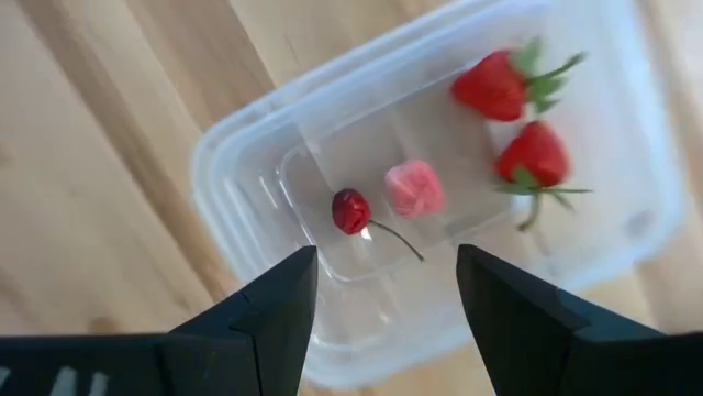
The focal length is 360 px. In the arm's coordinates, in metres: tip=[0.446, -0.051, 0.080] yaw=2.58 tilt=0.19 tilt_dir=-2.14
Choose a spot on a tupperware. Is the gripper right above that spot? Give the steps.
Tupperware: at (365, 116)
Going straight down, the gripper lands at: (375, 211)
Error right in the image: about -0.006 m
Error up in the image: about 0.048 m
Image right, in the arm's axes = (cos(yaw), sin(yaw)) = (cos(2.58), sin(2.58)) = (-0.846, 0.533)
Image up, in the arm's axes = (-sin(yaw), cos(yaw)) = (-0.533, -0.846)
Move = error right * image right + error up * image up = -0.006 * (-0.846, 0.533) + 0.048 * (-0.533, -0.846) = (-0.021, -0.044) m
Target = tip + move = (0.446, -0.051) + (-0.021, -0.044) = (0.425, -0.095) m
Length of the move = sqrt((-0.021)^2 + (-0.044)^2) = 0.049 m
Lined up (within 0.02 m)? 0.049 >= 0.02, so no
